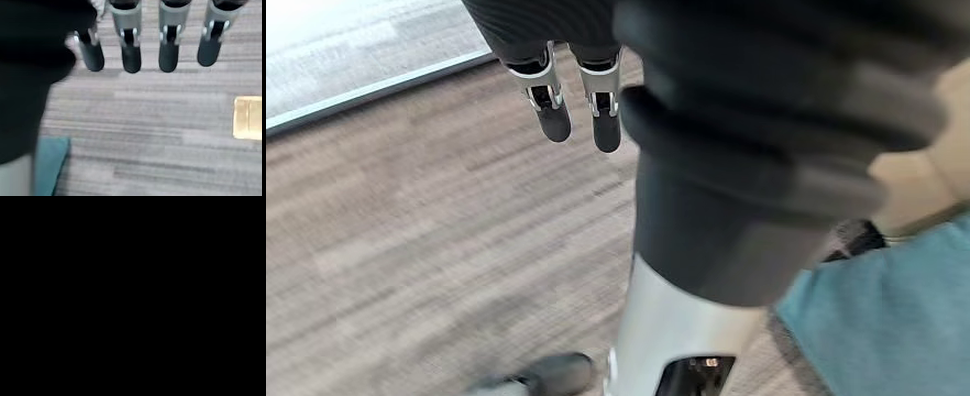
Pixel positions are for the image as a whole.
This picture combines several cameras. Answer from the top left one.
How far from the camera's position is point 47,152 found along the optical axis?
2.287 feet

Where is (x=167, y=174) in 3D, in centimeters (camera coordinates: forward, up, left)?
(61.2, -18.4, -8.9)

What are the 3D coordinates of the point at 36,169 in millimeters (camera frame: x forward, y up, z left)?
(674, -182, 238)

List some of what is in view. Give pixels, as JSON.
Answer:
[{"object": "small brass floor plate", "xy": [258, 118]}]

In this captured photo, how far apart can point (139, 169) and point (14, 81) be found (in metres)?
0.60

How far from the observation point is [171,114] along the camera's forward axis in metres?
0.68

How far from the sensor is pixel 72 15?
0.205 ft

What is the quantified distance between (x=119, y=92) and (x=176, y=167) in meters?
0.27

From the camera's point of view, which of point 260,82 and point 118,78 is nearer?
point 260,82

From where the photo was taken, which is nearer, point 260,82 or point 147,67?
point 260,82

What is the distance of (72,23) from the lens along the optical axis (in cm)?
6.4

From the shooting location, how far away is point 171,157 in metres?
0.63

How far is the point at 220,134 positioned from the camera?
618mm

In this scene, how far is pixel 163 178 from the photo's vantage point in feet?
2.00

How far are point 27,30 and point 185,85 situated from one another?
2.198 feet

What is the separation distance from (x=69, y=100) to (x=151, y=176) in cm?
34.0

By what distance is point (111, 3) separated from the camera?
0.12 m
